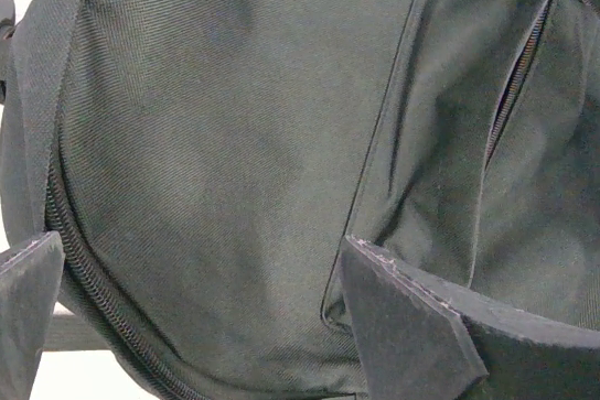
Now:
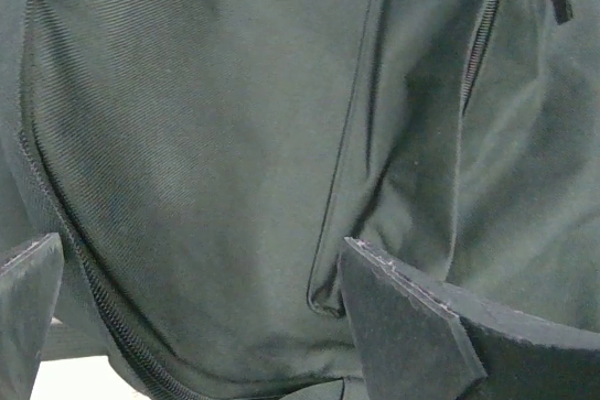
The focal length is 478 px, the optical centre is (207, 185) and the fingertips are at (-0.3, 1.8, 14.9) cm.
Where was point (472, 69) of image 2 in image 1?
[510, 95]
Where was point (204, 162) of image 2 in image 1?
[228, 173]
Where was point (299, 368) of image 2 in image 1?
[311, 381]
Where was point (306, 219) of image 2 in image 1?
[324, 234]
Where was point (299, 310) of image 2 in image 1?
[312, 324]
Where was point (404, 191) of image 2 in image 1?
[426, 214]
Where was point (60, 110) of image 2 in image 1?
[86, 117]
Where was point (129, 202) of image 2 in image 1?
[148, 207]
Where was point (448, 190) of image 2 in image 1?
[469, 216]
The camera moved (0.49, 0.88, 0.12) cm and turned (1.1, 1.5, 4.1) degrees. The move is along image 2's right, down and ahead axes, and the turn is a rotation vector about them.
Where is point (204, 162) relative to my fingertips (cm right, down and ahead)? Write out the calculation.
In image 1: (228, 173)
Lens distortion: small
Without the rotation = (228, 173) rotated by (-1.1, -1.5, -4.1) degrees = (215, 181)
Disparity in y = 181 - 162 = 19 px
Pixels from centre = 181 - 185 = -4 px
Depth = (focal length * move down - pixels from centre * move ahead) / disparity = (478 * 0.88 - (-4) * 0.12) / 19 = (420.64 - (-0.48)) / 19 = 421.12 / 19 = 22.2 cm
Right of the camera = (x - centre x) * depth / focal length = (204 - 207) * 22.2 / 478 = -0.1 cm
Down from the camera = (y - centre y) * depth / focal length = (162 - 185) * 22.2 / 478 = -1.1 cm
Offset = (right, down, depth) - fingertips = (-0.1, -1.1, 22.2) - (-0.3, 1.8, 14.9) = (0.2, -2.9, 7.3) cm
Between the fingers? no
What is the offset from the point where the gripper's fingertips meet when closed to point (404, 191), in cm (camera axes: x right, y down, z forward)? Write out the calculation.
In image 1: (426, 214)
Lens distortion: small
Without the rotation = (426, 214) rotated by (-1.1, -1.5, -4.1) degrees = (413, 208)
Disparity in y = 208 - 191 = 17 px
Pixels from centre = 208 - 185 = 23 px
Depth = (focal length * move down - pixels from centre * move ahead) / disparity = (478 * 0.88 - 23 * 0.12) / 17 = (420.64 - 2.76) / 17 = 417.88 / 17 = 24.6 cm
Right of the camera = (x - centre x) * depth / focal length = (404 - 207) * 24.6 / 478 = 10.1 cm
Down from the camera = (y - centre y) * depth / focal length = (191 - 185) * 24.6 / 478 = 0.3 cm
Offset = (right, down, depth) - fingertips = (10.1, 0.3, 24.6) - (-0.3, 1.8, 14.9) = (10.4, -1.5, 9.7) cm
Between the fingers? no
